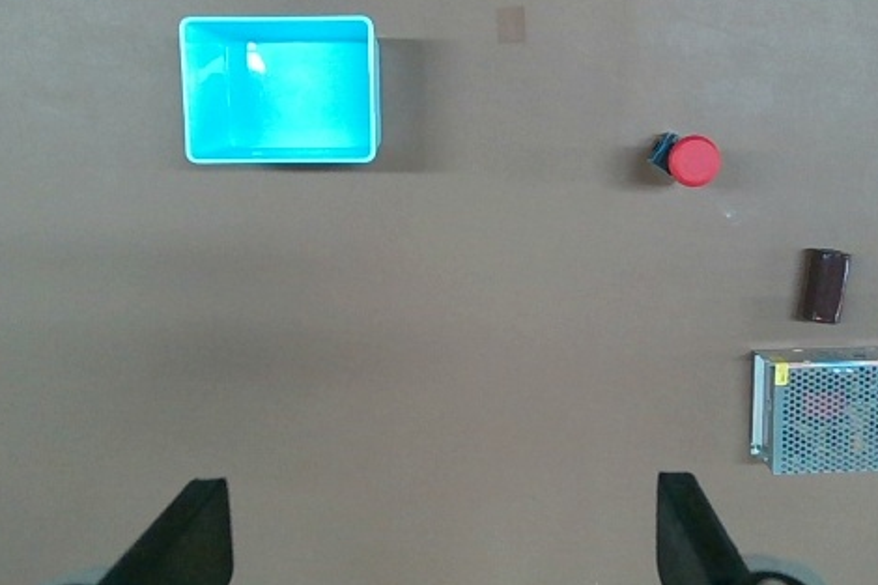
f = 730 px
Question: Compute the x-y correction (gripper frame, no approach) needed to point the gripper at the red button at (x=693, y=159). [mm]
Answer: right: 160 and up: 73

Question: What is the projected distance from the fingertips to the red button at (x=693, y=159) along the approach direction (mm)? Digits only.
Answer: 387

